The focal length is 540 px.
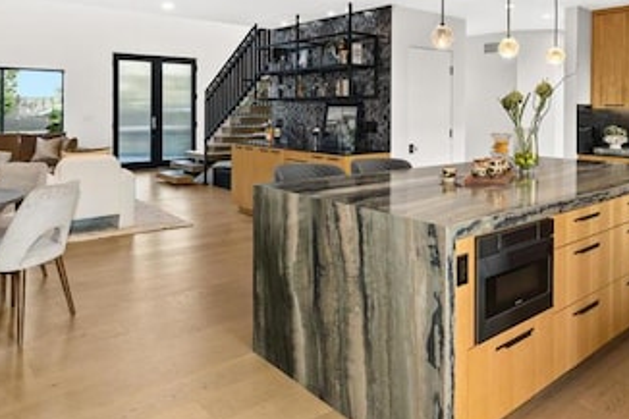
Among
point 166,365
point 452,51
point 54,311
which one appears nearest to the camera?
point 166,365

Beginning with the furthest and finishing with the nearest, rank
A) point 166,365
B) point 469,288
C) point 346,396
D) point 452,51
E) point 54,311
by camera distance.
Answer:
point 452,51 > point 54,311 > point 166,365 > point 346,396 > point 469,288

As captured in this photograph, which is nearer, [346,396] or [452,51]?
[346,396]

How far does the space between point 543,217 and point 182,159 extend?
9.05m

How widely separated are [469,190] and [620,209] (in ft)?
2.90

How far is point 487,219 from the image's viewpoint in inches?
84.2

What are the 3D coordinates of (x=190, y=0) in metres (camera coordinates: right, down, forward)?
(-1.53, -2.58, 6.33)

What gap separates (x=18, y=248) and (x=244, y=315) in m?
1.41

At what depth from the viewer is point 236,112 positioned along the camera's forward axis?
9500 mm

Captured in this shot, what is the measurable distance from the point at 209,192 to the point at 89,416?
6362 mm

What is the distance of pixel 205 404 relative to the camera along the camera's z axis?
2634 mm

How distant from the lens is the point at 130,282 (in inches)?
168

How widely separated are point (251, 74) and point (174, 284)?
579 cm

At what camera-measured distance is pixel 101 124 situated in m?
10.4

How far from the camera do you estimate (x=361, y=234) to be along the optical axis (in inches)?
90.4

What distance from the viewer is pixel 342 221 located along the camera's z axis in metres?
2.38

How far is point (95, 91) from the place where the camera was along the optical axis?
404 inches

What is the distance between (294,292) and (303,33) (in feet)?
18.8

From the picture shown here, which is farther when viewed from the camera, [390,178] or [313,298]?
[390,178]

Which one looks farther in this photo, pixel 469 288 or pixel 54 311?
pixel 54 311

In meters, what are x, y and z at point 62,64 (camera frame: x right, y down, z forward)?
(-4.73, -2.75, 9.84)

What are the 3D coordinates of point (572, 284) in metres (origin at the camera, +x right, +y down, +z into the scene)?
(1.24, 0.34, 2.68)

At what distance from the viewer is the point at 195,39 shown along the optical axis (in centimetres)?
1126
